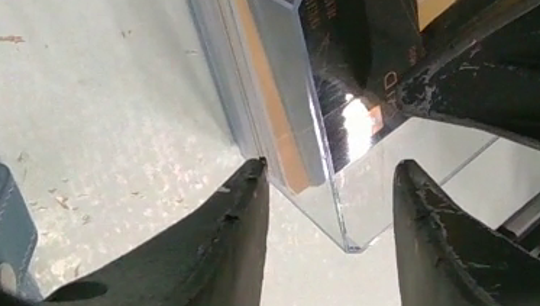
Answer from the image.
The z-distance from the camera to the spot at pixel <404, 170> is 13.5 cm.
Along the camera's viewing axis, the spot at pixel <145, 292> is 7.7 cm out.
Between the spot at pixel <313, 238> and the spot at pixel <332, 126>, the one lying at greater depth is the spot at pixel <313, 238>.
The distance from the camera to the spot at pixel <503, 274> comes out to 8.0 cm.
